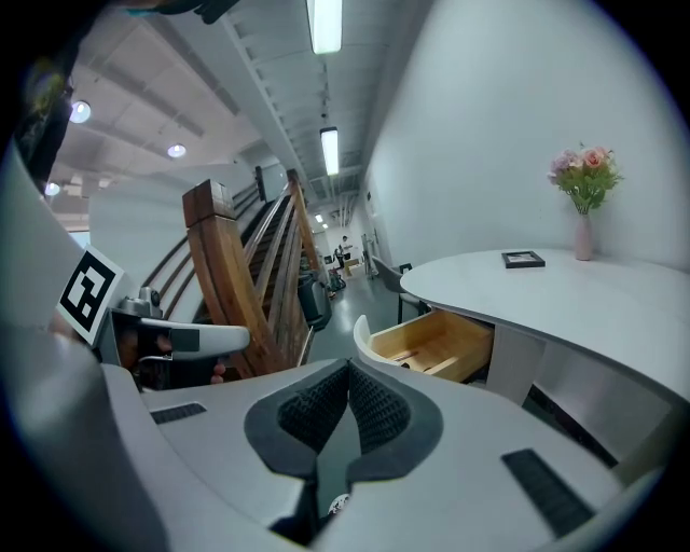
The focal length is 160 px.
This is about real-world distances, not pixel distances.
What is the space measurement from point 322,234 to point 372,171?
2.424 metres

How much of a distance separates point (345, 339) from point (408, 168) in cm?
186.2

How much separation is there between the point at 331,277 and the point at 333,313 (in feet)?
4.561

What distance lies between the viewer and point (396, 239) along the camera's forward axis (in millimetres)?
2291

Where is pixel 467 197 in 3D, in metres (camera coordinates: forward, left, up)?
(0.783, -0.692, 0.455)

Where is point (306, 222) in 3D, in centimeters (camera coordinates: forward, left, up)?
(257.6, 69.7, 87.0)

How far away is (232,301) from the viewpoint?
0.544m

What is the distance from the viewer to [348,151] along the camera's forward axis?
2570 millimetres

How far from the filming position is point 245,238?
2964 millimetres

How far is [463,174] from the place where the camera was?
0.745 m

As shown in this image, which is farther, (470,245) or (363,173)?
(363,173)

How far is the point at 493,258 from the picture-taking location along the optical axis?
50.1cm

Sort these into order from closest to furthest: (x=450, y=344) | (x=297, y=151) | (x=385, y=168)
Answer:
1. (x=450, y=344)
2. (x=385, y=168)
3. (x=297, y=151)

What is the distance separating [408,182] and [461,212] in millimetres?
797

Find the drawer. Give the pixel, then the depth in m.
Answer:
(437, 342), 0.516 m

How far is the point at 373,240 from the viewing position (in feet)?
12.696

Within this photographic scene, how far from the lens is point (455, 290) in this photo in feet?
1.148

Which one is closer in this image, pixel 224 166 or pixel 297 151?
pixel 297 151
